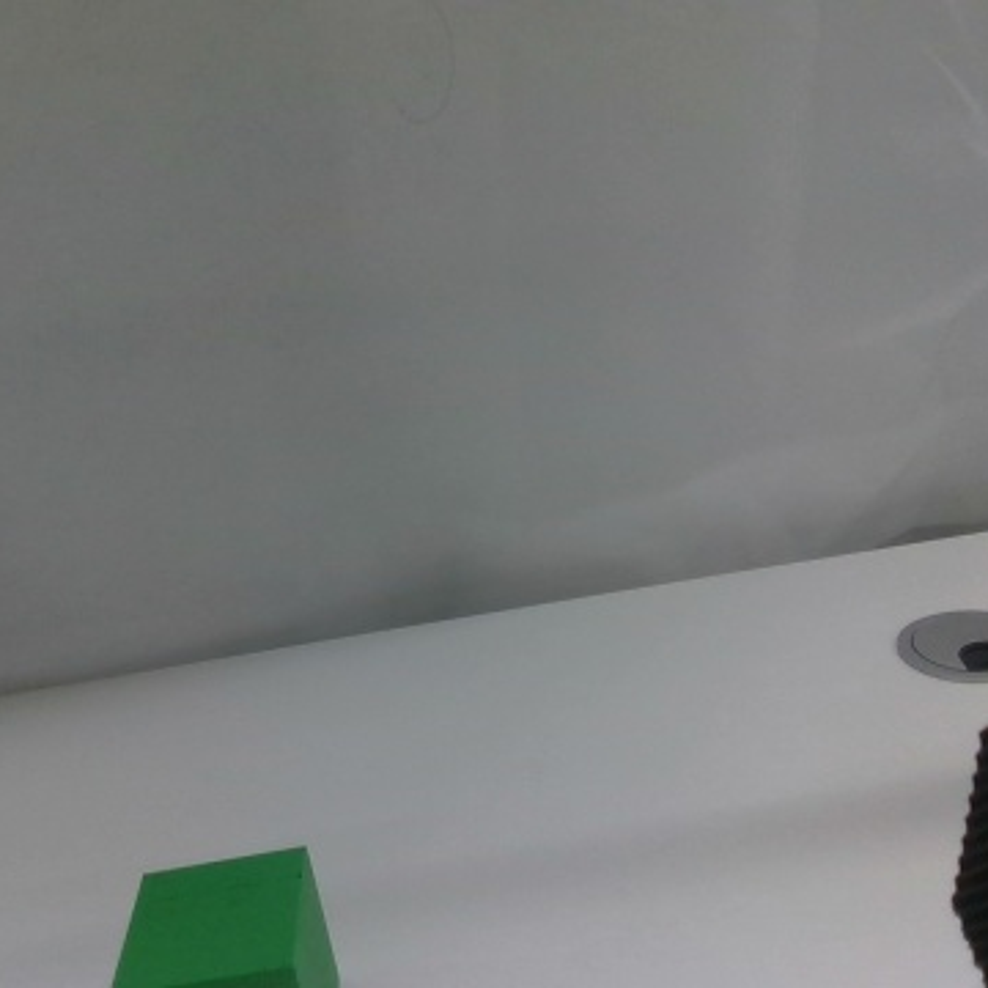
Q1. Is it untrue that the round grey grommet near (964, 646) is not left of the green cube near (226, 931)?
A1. No.

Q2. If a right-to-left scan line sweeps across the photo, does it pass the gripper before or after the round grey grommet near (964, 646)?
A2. After.

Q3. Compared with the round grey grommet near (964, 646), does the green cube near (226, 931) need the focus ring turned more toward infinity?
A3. No.

